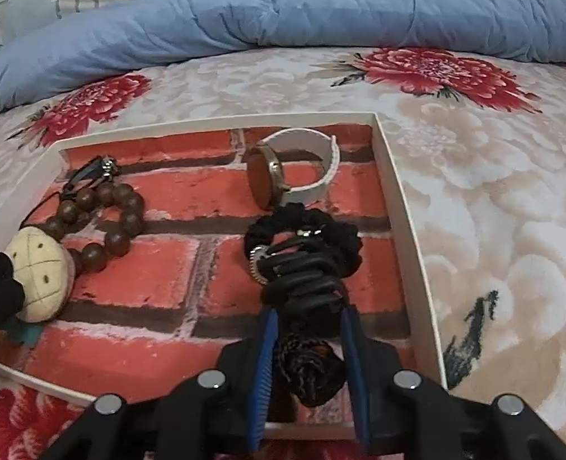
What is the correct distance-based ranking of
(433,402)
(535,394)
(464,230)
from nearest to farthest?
(433,402), (535,394), (464,230)

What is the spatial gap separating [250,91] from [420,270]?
339mm

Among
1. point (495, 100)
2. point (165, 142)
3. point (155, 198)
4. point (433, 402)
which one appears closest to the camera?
point (433, 402)

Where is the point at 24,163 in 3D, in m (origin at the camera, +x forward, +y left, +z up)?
(0.367, 0.354, 0.087)

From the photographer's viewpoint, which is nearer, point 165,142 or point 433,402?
point 433,402

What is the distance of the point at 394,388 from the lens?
73mm

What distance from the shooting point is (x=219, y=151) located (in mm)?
303

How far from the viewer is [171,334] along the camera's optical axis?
0.577 feet

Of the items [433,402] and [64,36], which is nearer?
[433,402]

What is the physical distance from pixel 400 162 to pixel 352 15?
0.376 meters

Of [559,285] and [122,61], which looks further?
[122,61]

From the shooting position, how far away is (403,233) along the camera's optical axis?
0.606 ft

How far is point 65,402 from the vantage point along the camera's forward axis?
0.469 ft

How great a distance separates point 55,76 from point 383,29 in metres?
0.665

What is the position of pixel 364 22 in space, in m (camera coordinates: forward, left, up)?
(0.496, -0.132, 0.351)

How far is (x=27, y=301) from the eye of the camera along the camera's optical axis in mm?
162

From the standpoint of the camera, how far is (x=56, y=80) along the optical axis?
0.574m

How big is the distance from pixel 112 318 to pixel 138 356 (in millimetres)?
34

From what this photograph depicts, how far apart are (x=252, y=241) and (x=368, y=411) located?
0.480ft

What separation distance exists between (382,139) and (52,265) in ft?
0.787

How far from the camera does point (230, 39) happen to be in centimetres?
54.8

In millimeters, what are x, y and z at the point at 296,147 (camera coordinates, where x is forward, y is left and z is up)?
(273, -11, 66)

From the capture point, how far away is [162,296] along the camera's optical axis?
0.639 ft
